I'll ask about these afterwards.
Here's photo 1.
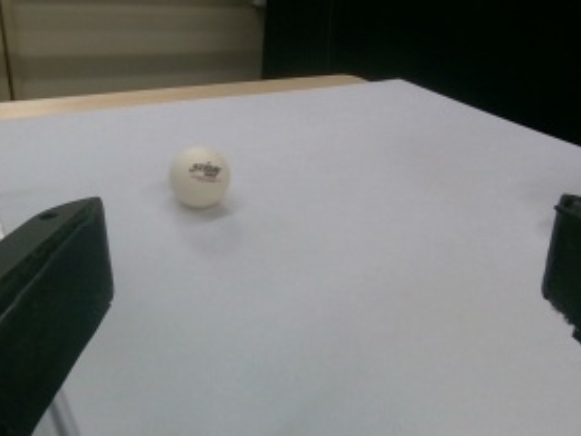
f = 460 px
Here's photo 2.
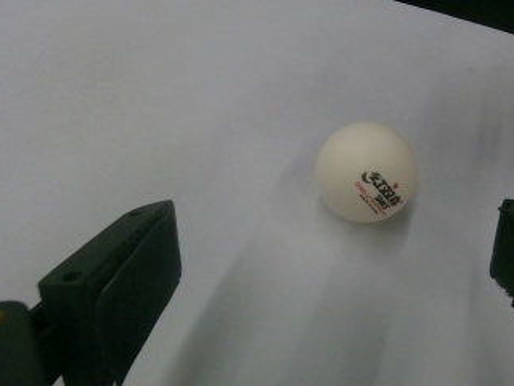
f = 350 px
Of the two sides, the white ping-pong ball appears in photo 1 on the left.
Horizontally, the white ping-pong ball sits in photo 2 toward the right.
